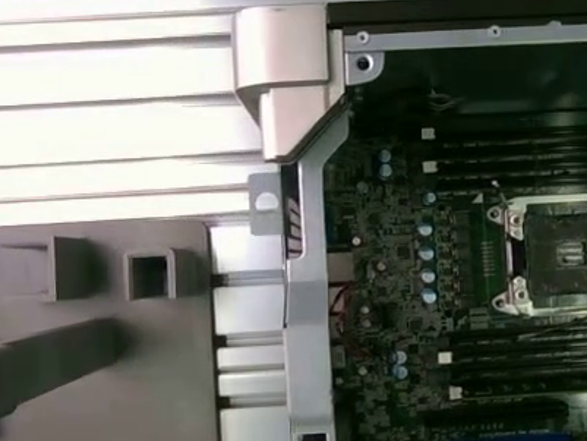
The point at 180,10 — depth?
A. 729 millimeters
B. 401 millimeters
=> B.
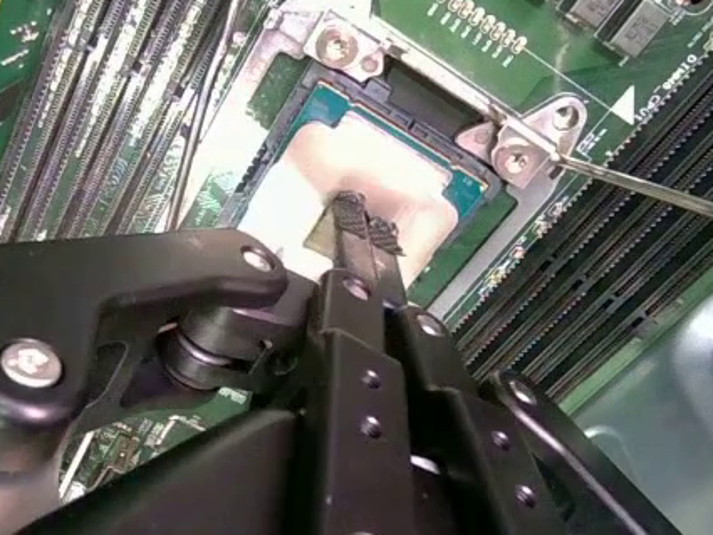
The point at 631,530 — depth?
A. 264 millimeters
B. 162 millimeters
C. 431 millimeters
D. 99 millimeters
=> D.
